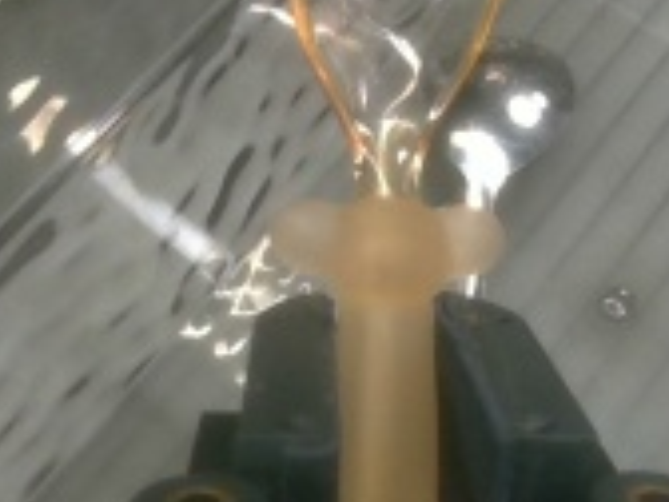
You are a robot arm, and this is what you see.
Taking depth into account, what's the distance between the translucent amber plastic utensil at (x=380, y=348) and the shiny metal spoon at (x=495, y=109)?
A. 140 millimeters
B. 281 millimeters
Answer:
A. 140 millimeters
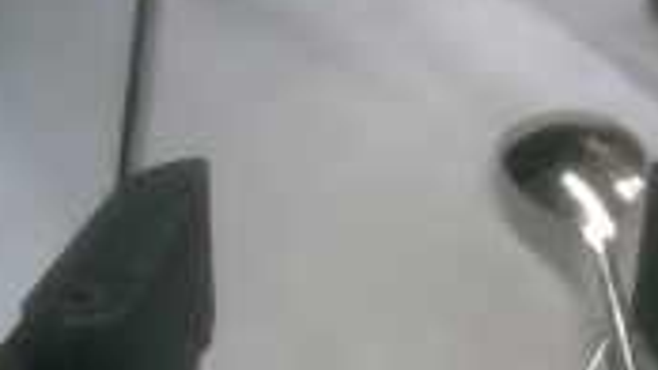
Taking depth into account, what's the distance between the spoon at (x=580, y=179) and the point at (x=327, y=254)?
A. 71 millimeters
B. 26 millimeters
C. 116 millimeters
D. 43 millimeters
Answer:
A. 71 millimeters
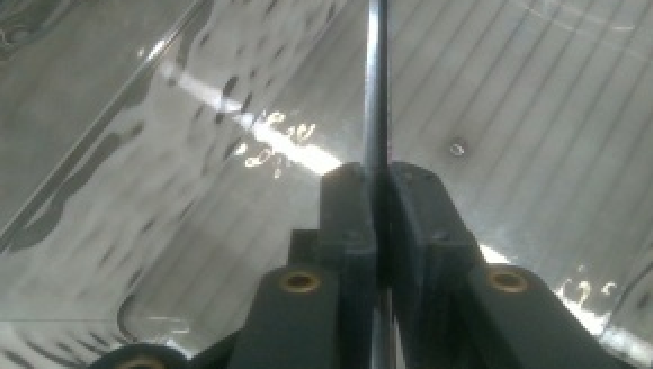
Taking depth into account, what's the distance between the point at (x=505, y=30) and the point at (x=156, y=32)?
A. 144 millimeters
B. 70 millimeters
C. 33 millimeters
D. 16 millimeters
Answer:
A. 144 millimeters
